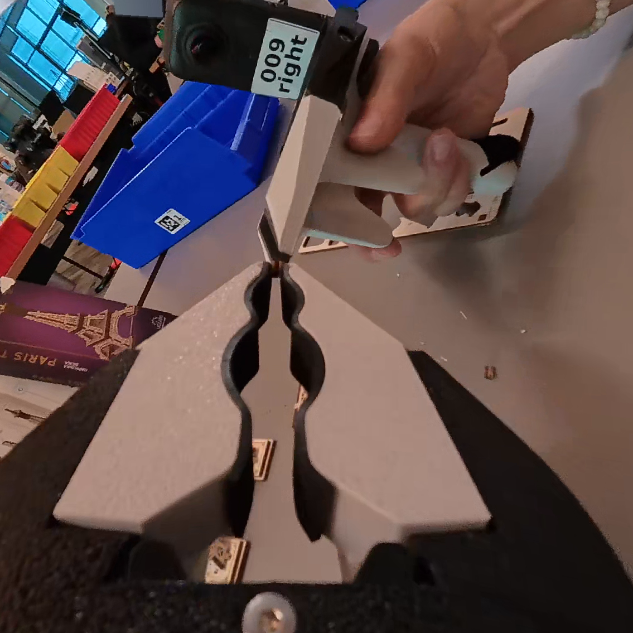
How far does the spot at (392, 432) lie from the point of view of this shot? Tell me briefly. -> The estimated depth of the spot at (392, 432) from the camera is 80 millimeters.
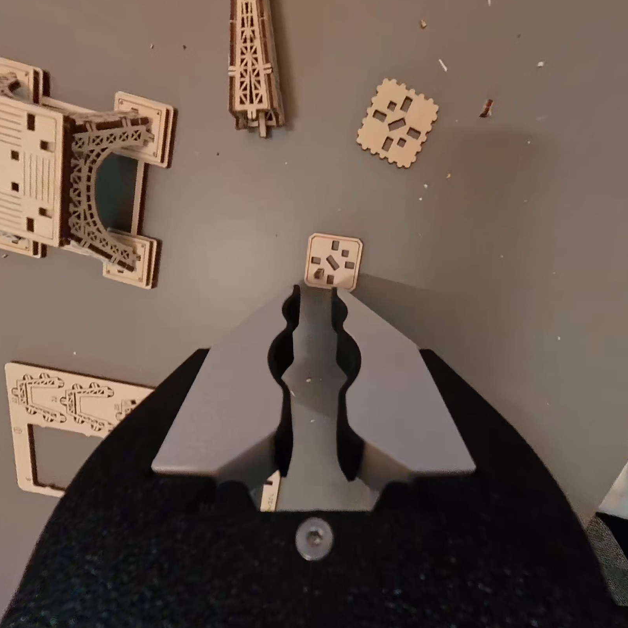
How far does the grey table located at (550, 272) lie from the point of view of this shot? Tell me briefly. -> The estimated depth of the grey table located at (550, 272) from the camera is 148 millimeters.
